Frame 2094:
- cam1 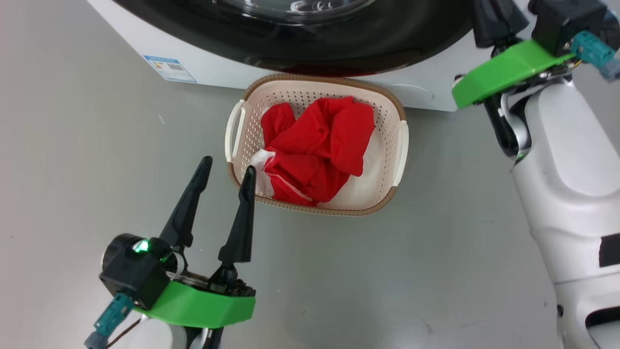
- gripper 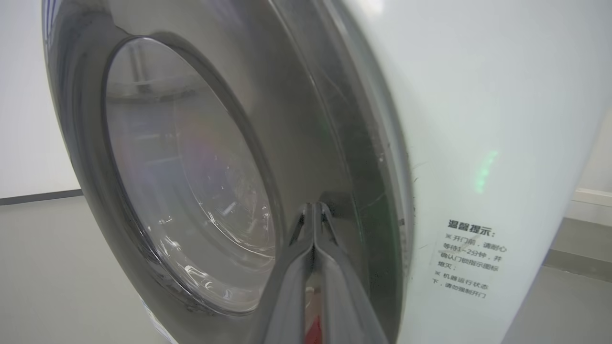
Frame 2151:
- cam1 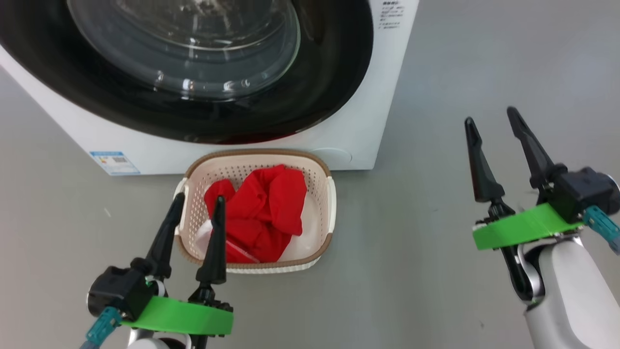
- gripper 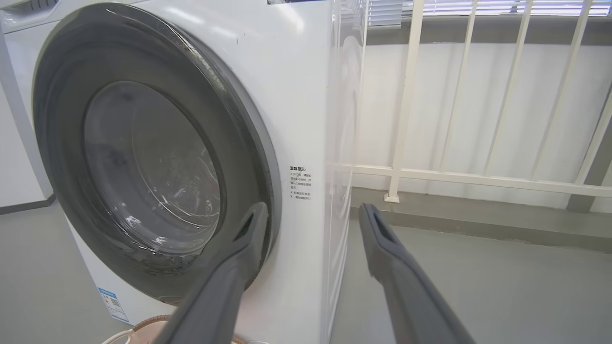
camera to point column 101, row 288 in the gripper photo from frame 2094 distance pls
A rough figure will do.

72 cm

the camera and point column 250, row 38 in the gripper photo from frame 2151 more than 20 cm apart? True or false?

True

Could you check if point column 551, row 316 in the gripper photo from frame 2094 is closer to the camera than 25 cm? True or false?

False

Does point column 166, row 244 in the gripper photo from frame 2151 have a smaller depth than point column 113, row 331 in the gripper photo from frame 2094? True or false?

True

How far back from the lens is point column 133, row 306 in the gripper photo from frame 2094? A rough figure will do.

66 cm

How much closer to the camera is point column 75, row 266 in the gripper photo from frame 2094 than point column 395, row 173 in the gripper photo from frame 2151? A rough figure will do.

30 cm

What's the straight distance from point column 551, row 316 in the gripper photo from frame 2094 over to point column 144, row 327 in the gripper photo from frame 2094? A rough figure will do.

109 cm

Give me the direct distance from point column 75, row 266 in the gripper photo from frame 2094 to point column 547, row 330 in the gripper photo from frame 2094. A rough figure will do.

143 cm

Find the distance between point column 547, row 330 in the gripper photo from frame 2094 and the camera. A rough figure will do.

55 cm

